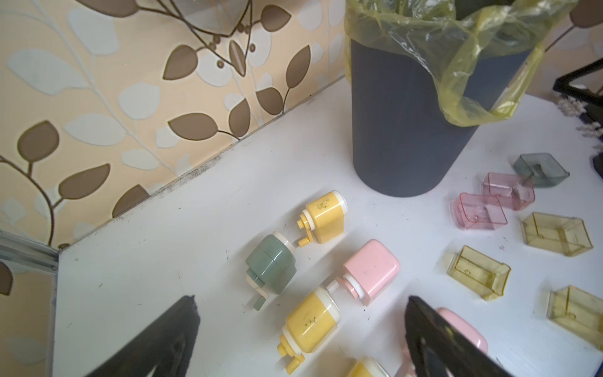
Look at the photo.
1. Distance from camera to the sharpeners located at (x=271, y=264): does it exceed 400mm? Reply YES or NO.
NO.
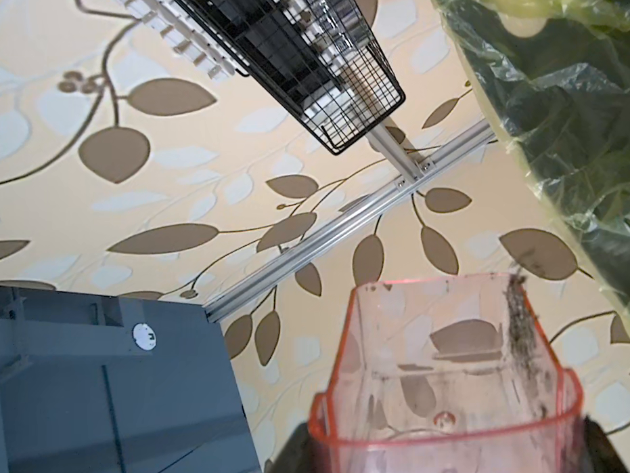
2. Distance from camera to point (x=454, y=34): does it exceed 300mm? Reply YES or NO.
NO.
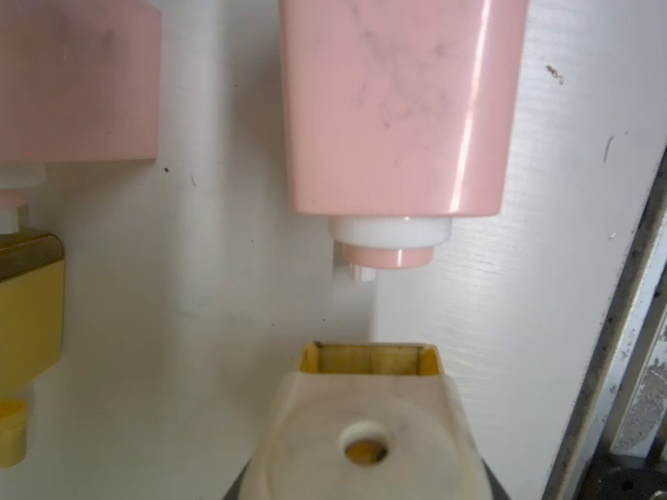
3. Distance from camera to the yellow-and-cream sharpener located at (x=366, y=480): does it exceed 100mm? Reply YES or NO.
NO.
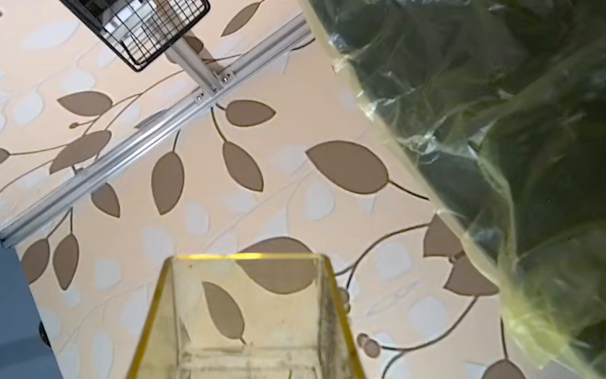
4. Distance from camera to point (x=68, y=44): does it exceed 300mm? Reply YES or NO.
YES.
